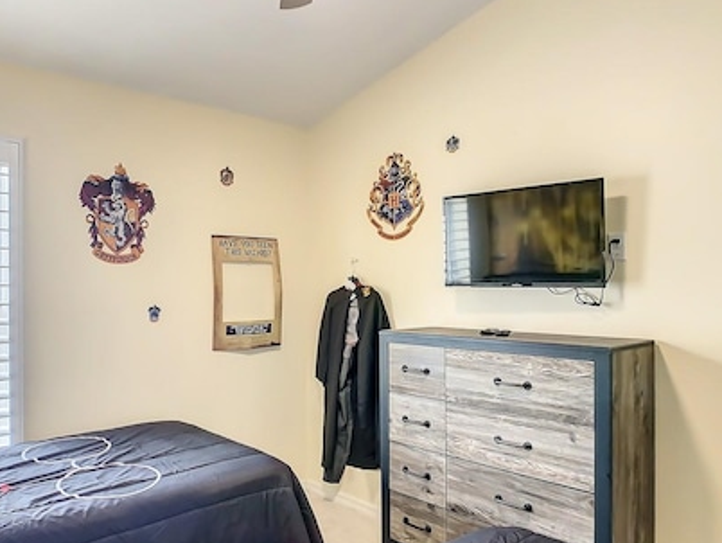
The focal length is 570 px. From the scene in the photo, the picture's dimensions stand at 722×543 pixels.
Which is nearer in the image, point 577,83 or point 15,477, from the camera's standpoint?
point 15,477

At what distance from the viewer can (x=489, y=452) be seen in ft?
8.31

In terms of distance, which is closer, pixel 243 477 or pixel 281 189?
pixel 243 477

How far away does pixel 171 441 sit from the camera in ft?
8.45

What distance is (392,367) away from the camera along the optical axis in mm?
2902

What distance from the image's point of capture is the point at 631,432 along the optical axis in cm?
234

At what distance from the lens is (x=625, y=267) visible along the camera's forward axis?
8.62ft

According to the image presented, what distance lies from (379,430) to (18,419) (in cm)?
185

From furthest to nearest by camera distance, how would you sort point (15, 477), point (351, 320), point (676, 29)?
1. point (351, 320)
2. point (676, 29)
3. point (15, 477)

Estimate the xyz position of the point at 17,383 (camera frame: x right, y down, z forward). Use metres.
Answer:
(-1.66, 0.54, 2.54)

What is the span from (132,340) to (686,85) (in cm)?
279

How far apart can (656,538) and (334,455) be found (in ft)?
5.43

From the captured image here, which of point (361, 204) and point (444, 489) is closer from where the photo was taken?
point (444, 489)

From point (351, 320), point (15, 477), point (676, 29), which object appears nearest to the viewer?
point (15, 477)

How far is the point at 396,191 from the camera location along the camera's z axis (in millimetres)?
3447

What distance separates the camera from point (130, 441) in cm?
256

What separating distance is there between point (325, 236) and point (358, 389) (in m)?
1.08

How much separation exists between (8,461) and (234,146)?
2180 millimetres

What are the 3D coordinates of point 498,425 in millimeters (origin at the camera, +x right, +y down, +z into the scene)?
(574, 662, 2510)

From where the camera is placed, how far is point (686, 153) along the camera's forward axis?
248 centimetres

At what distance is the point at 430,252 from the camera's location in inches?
129

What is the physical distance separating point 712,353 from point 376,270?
5.68ft

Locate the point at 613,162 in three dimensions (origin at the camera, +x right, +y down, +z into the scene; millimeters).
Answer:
(1060, -455, 2669)
